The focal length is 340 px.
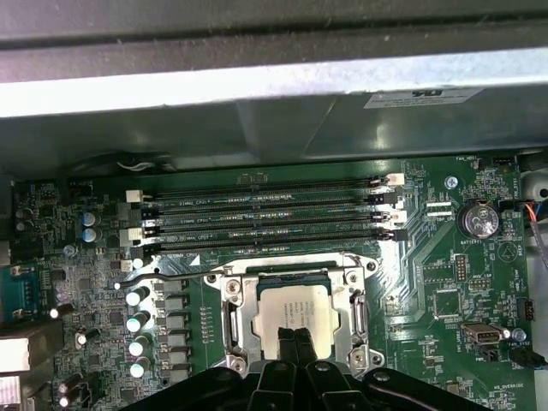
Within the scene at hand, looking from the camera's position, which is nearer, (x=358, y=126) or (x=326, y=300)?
(x=358, y=126)

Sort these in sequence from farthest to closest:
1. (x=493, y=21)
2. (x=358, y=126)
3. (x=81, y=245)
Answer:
(x=81, y=245) > (x=358, y=126) > (x=493, y=21)

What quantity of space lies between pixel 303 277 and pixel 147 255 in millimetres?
89

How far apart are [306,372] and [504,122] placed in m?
0.122

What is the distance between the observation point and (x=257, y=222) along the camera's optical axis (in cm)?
19.9

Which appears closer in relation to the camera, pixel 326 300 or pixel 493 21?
pixel 493 21

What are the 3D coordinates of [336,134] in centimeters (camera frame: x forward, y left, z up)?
(13.7, -2.5, 3.1)

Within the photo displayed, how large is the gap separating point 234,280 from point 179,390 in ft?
0.323

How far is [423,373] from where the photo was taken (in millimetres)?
202

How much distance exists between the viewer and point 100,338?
0.650 ft

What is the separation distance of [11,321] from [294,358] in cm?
16.7

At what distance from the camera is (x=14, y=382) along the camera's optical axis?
171 mm

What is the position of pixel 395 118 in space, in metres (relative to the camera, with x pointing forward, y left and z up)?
(0.117, -0.042, 0.032)

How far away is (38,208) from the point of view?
0.650 feet

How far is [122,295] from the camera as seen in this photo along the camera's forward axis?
0.651 feet

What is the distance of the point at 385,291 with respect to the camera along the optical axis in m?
0.201

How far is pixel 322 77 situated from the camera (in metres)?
0.052
